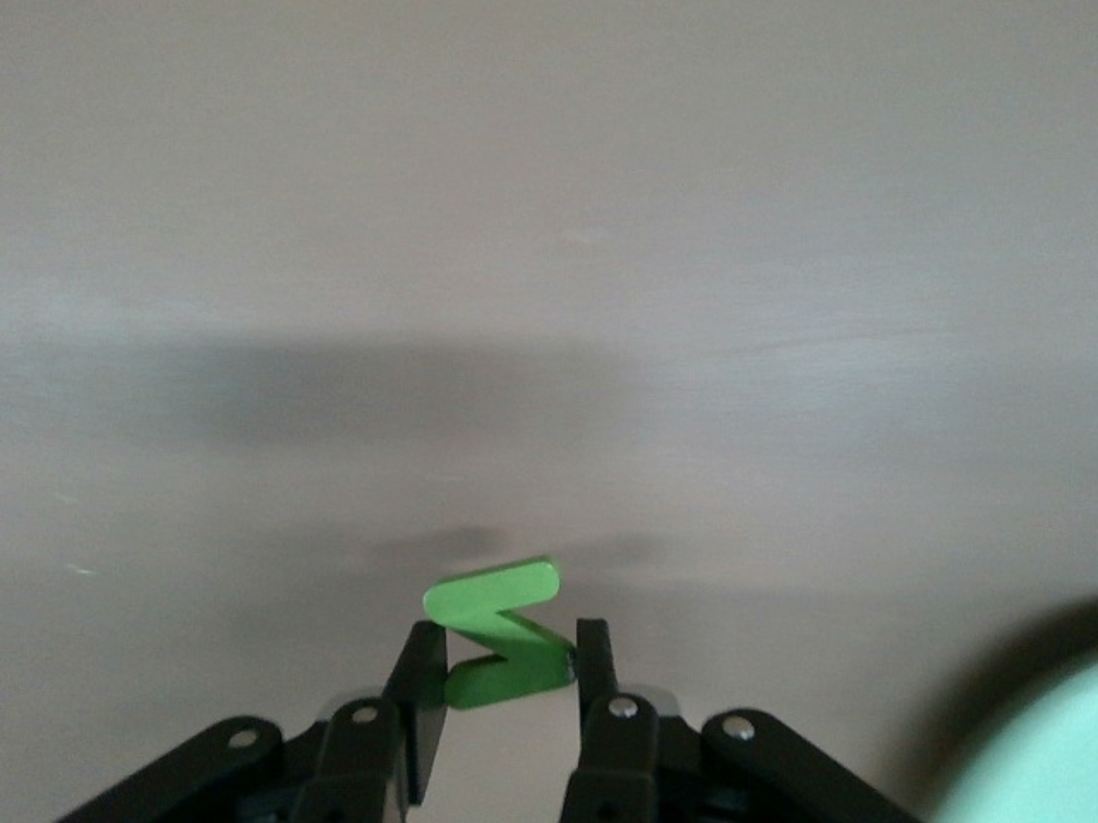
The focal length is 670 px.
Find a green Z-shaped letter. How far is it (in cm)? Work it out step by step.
Location: (498, 638)
Endpoints: (486, 570), (516, 699)
Size in pixels = sqrt((516 - 486)^2 + (699 - 570)^2) = 132 px
True size ≈ 2.9 cm
Distance from the camera = focal length * true size / size in pixels = 670 * 2.9 / 132 = 14.7 cm
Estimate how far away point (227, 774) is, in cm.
10.0
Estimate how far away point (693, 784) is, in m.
0.10
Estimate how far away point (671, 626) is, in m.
0.20
